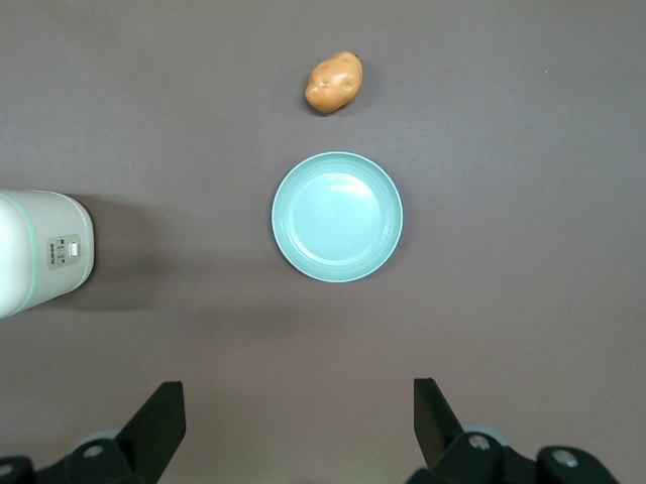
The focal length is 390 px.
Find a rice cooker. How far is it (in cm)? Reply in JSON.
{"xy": [40, 253], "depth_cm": 48.5}
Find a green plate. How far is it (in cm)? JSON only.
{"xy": [338, 216], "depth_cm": 60.6}
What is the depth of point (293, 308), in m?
0.63
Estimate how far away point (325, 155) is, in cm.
58.5
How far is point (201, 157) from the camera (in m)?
0.61
